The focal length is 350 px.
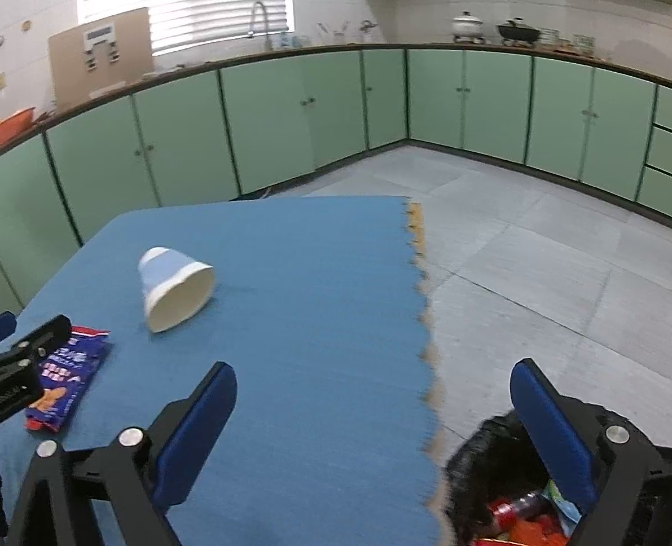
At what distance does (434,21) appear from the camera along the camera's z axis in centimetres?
221.6

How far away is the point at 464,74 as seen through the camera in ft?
5.951

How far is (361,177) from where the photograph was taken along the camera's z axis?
6.413 ft

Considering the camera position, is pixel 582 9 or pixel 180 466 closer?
pixel 180 466

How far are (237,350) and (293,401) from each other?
75 millimetres

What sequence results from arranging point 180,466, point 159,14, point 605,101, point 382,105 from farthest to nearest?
point 382,105, point 159,14, point 605,101, point 180,466

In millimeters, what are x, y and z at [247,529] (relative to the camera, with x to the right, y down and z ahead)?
(-56, 148, 156)

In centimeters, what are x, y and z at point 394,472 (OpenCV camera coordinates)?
(3.1, 11.7, 17.6)

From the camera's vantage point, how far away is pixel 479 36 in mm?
1804

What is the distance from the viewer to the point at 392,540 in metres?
0.142

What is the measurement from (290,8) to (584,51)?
192.7cm

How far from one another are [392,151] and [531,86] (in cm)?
109.9

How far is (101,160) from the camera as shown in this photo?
1.210 meters

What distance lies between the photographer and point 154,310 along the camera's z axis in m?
0.291

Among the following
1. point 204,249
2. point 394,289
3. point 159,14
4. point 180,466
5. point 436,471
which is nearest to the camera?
point 180,466

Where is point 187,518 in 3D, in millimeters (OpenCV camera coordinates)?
(-97, 151, 161)

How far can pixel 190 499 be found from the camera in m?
0.172

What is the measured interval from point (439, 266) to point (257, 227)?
0.872m

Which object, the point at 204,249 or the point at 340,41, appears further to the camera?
the point at 340,41

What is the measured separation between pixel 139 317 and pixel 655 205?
84.20 inches

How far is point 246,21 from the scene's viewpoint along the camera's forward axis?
1.770 metres

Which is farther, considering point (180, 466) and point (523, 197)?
point (523, 197)

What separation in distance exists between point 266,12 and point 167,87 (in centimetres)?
99.0
